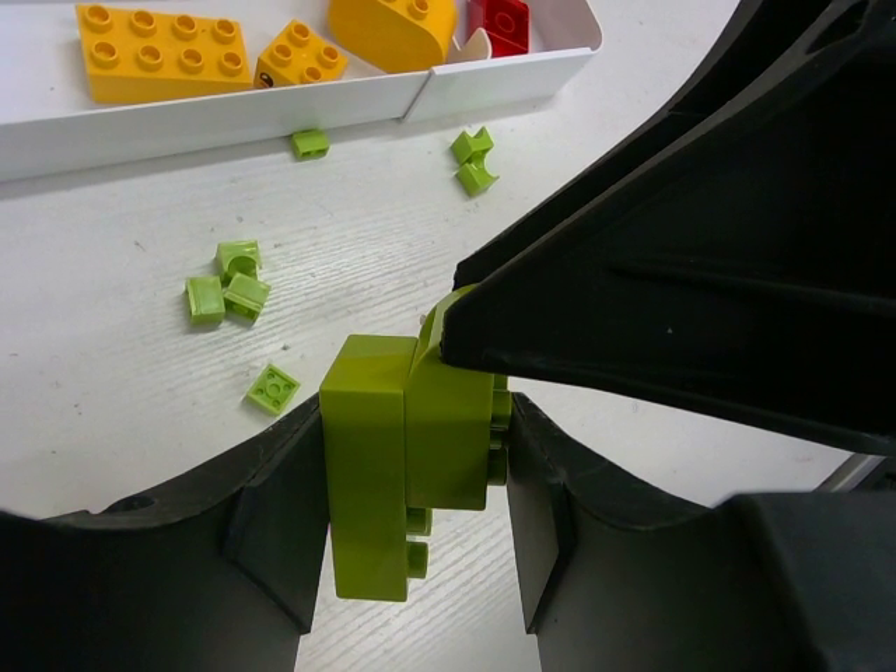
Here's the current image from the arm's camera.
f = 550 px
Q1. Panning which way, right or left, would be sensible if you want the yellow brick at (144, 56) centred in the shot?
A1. left

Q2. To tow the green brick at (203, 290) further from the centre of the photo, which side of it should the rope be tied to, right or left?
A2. left

